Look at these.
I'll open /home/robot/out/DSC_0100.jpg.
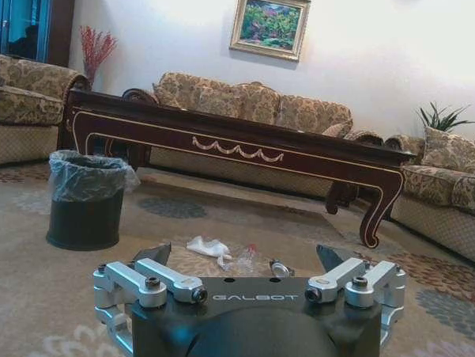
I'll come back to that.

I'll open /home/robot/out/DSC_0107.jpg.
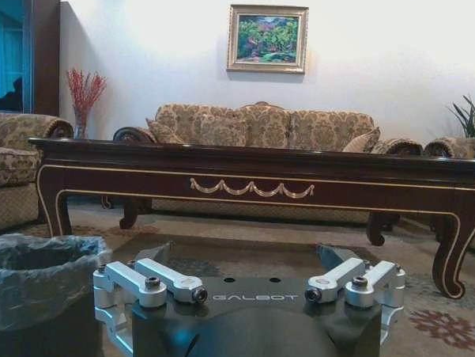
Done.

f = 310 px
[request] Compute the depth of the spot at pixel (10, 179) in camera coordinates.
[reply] approx. 151 cm
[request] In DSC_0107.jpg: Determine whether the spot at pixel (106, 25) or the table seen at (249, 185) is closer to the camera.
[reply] the table seen at (249, 185)
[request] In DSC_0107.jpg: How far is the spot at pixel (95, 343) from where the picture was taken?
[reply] approx. 63 cm
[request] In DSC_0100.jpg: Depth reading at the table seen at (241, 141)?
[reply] approx. 153 cm
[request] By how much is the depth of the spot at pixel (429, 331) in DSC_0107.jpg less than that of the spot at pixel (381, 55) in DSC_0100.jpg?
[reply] 256 cm
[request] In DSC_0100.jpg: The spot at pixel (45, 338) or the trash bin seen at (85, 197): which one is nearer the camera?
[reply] the spot at pixel (45, 338)
